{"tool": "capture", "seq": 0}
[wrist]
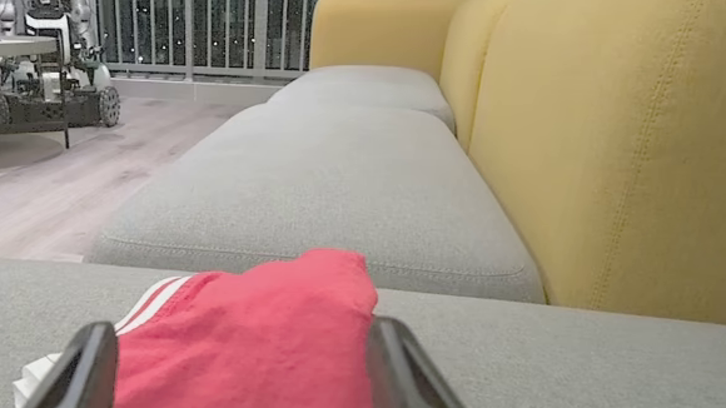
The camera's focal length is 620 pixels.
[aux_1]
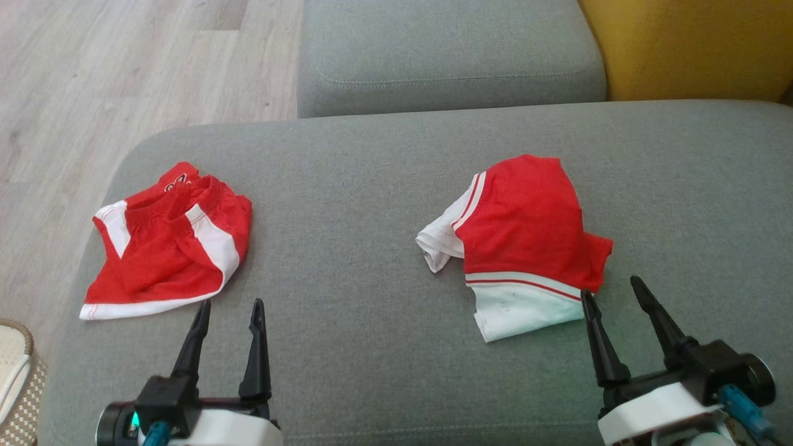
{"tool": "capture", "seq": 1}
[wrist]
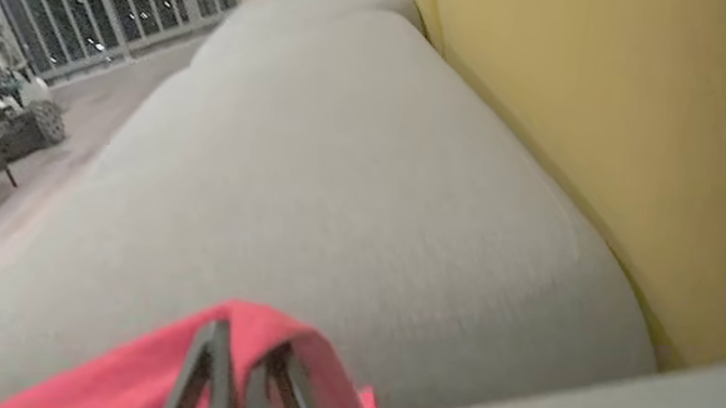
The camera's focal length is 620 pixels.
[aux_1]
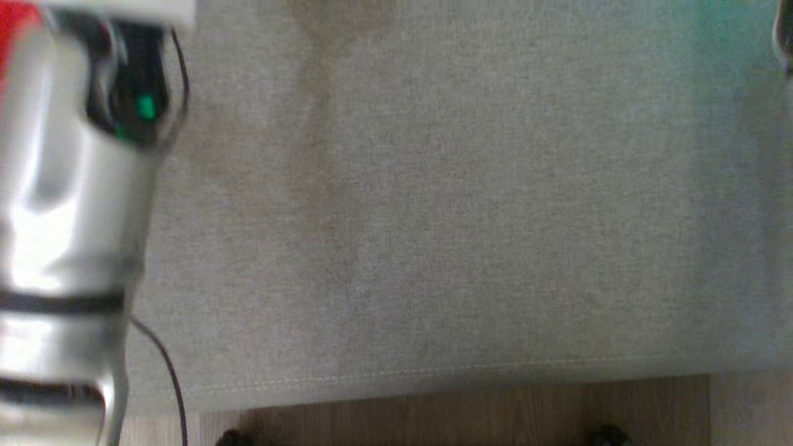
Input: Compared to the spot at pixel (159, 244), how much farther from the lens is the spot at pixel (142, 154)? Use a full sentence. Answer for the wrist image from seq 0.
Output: The range offset of the spot at pixel (142, 154) beyond the spot at pixel (159, 244) is 1.88 metres.
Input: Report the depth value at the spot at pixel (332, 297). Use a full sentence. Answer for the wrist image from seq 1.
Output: Relative to the camera, the spot at pixel (332, 297) sits at a depth of 0.40 metres.
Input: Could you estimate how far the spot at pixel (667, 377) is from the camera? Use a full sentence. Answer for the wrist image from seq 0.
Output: Looking through the camera, the spot at pixel (667, 377) is about 0.44 metres away.
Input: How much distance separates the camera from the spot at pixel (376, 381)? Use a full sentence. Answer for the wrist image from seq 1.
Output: The camera's distance to the spot at pixel (376, 381) comes out to 0.38 metres.
